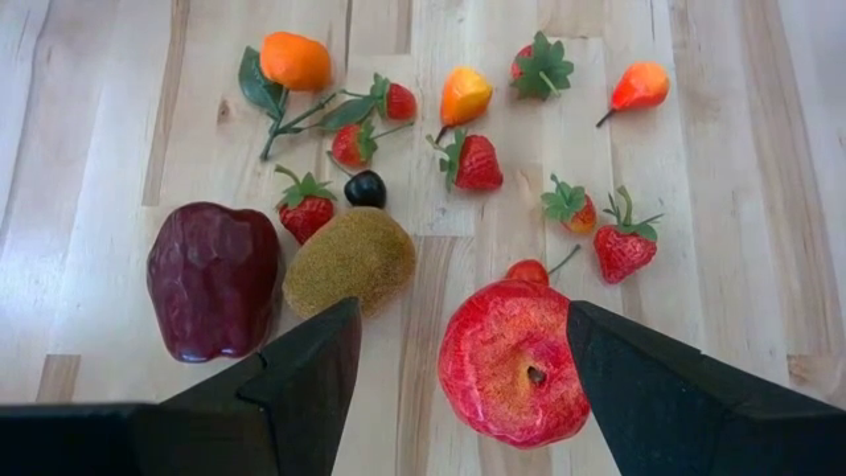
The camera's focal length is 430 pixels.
Can you tell me if the big magenta-red fruit near (216, 266) is right or left of the brown kiwi in this shot? -> left
Would the gripper be described as being to the right of the dark cherry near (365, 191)? Answer yes or no. -> yes
To head to the large red fruit near (506, 368), should the dark cherry move down or up in the image? -> down
With the large red fruit near (506, 368) as reference, answer right or left: where is the dark cherry in the image? -> left
From the large red fruit near (506, 368), which vertical direction in the image leads to the brown kiwi? Say up or down. -> up
To place the big magenta-red fruit near (216, 266) at the large red fruit near (506, 368), would a person move it down or up in the picture? -> down
